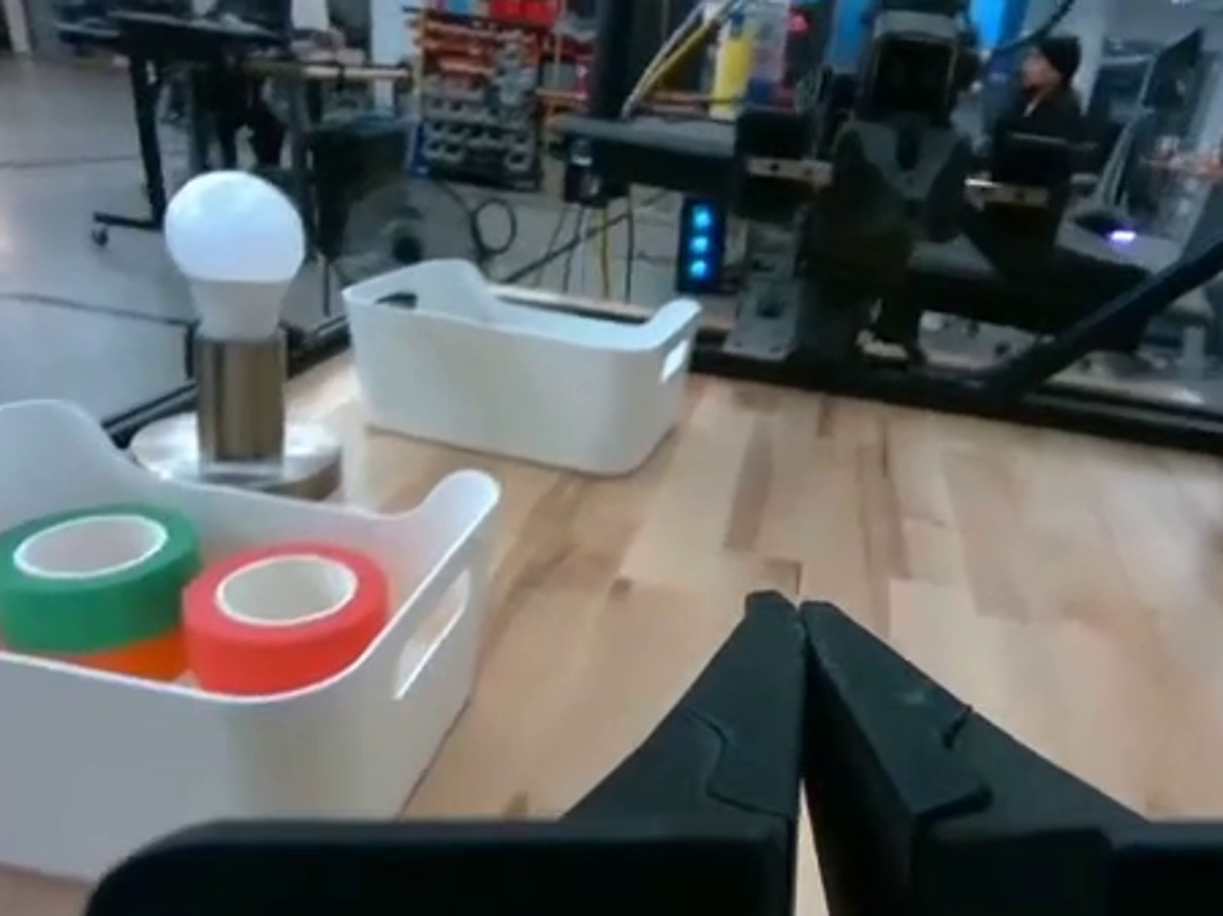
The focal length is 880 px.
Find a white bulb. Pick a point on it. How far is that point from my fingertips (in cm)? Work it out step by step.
Where the fingertips would meet: pixel (798, 638), depth ≈ 11.0 cm
White bulb: pixel (235, 229), depth ≈ 39.4 cm
Ahead = object depth - fingertip depth = 39.4 - 11.0 = 28.4 cm
Right of the fingertips ≈ -22.8 cm
Down from the fingertips ≈ -13.4 cm
Total distance = √(ahead² + right² + down²) = √(28.4² + (-22.8)² + (-13.4)²) = 38.8 cm
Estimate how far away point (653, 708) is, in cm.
34.0
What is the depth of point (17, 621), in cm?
27.4
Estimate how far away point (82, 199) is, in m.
4.36
